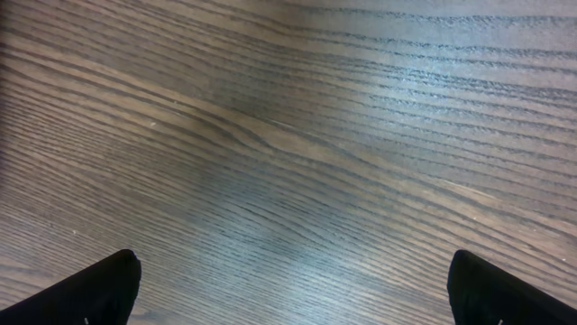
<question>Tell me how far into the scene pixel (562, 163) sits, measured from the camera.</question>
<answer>Looks like 0.154 m.</answer>
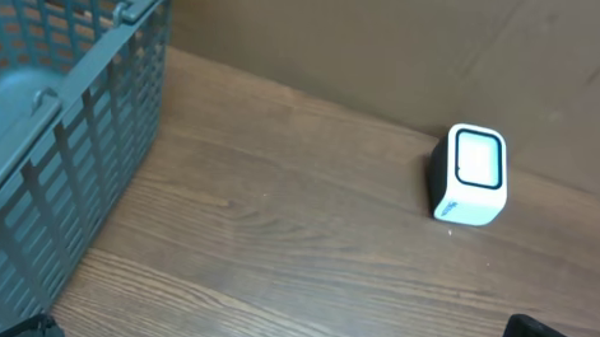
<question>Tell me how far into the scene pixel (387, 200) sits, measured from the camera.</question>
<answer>Looks like 0.611 m.</answer>
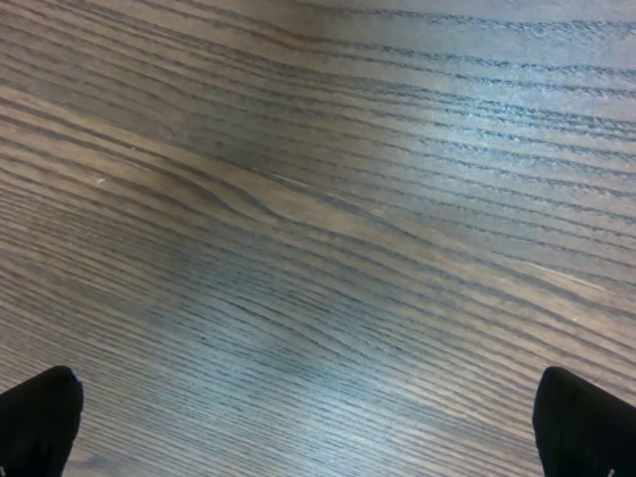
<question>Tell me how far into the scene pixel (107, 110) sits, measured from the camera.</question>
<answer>Looks like 0.165 m.</answer>
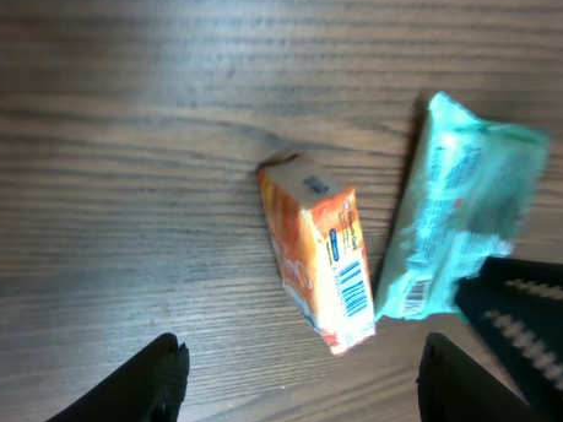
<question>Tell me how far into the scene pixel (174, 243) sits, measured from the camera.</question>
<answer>Looks like 0.184 m.</answer>
